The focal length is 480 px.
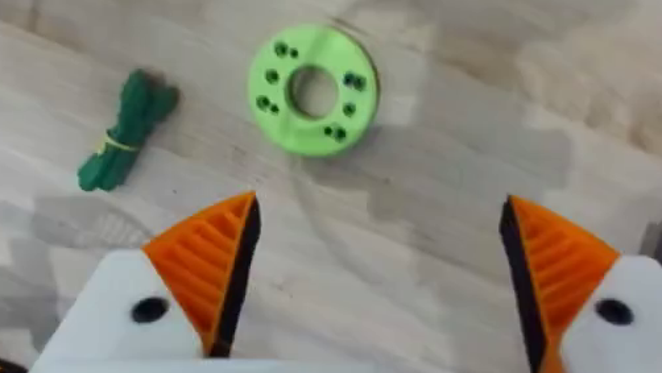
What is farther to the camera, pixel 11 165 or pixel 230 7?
pixel 11 165

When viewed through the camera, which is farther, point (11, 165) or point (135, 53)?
point (11, 165)

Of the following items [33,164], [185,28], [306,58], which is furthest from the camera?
[33,164]

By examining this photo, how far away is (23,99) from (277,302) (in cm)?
24.9

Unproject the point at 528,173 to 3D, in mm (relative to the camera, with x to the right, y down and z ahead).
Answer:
(148, -10, 351)

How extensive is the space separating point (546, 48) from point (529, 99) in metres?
0.037

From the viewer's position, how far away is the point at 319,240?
0.386 metres

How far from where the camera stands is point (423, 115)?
34.8 cm

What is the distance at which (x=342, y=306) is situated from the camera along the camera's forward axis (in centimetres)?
40.1

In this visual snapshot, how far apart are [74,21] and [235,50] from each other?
4.60 inches

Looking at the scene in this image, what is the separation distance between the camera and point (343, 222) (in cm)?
37.9

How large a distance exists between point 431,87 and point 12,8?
12.00 inches

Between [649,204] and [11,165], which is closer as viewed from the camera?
[649,204]

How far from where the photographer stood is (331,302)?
40.1cm

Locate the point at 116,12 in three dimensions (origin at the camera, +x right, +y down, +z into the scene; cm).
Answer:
(-15.1, -12.4, 35.3)

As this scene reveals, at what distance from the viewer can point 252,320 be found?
1.359ft

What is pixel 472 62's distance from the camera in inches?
13.14

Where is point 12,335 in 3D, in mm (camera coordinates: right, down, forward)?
(-277, 131, 445)

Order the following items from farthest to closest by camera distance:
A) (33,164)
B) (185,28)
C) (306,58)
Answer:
1. (33,164)
2. (185,28)
3. (306,58)

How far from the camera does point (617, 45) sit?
0.319 m

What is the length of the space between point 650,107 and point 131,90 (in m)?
0.364

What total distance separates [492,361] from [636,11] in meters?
0.291

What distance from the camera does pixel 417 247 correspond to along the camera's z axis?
1.242ft
